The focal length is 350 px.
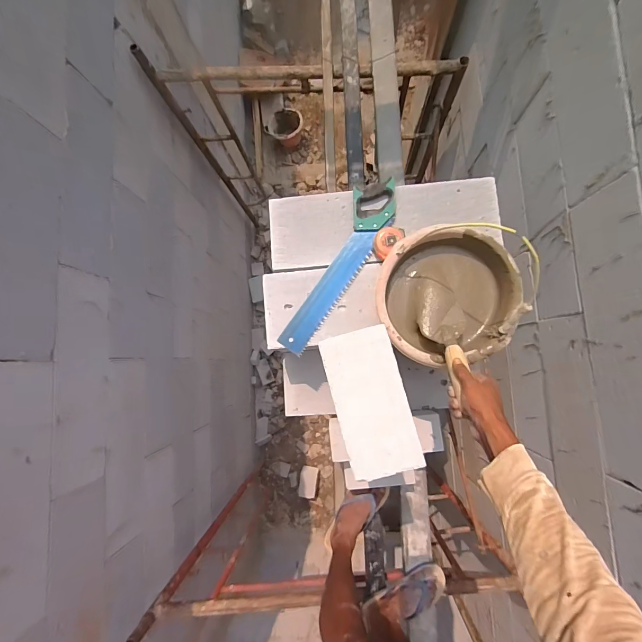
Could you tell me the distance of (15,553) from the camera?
800 mm

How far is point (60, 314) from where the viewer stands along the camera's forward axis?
94.3cm

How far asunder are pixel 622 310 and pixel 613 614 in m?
0.595

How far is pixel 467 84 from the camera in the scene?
152.8cm

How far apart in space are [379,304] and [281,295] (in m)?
0.319

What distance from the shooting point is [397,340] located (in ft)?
2.317

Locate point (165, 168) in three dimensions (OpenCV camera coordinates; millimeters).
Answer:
(-731, -716, 1634)

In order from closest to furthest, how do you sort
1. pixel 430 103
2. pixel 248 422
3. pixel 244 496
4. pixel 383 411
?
pixel 383 411 → pixel 430 103 → pixel 244 496 → pixel 248 422

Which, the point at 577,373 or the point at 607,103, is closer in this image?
the point at 607,103

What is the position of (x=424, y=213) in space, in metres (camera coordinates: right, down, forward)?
(0.277, -0.287, 0.933)

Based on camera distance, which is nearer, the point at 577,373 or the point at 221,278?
the point at 577,373

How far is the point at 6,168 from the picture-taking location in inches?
31.85

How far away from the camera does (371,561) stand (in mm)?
1154

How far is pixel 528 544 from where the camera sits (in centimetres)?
39.1

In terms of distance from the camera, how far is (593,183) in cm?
76.4

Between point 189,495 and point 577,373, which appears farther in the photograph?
point 189,495

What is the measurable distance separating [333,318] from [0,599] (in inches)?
38.29

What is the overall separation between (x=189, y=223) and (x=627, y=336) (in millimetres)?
1809

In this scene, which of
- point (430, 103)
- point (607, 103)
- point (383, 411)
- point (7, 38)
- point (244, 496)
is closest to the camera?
point (383, 411)

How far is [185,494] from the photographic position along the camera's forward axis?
1.725m

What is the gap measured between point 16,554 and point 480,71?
6.972ft

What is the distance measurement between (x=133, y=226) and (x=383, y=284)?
104.5 cm

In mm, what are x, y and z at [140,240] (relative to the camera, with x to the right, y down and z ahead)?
(-691, -308, 1331)
